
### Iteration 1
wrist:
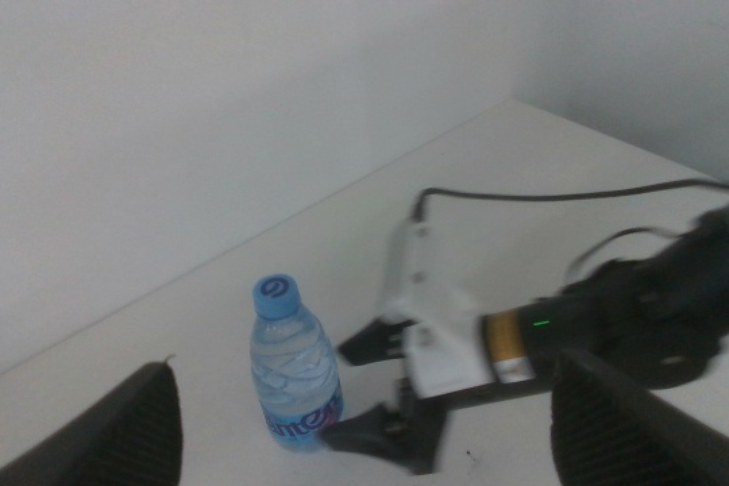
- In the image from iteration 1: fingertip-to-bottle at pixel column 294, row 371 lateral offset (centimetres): left by 4.1

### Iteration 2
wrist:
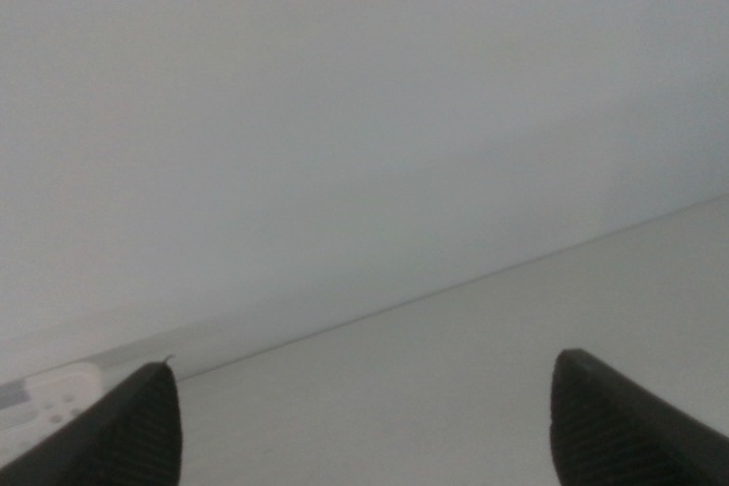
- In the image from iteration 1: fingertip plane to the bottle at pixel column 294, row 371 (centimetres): 27.7
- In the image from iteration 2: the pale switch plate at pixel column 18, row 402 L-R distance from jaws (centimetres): left by 25.0
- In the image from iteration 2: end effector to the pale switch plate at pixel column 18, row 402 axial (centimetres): 28.8
